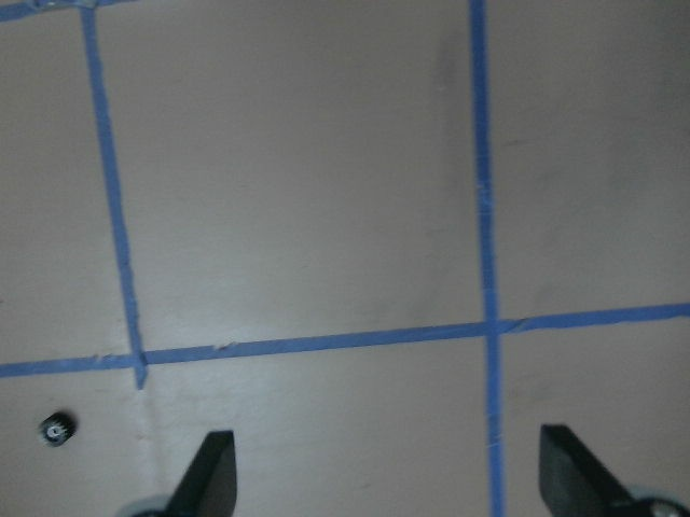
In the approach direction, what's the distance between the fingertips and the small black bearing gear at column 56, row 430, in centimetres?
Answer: ~19.2 centimetres
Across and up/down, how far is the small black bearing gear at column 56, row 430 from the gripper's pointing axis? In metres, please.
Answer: left: 0.223 metres, then down: 0.089 metres
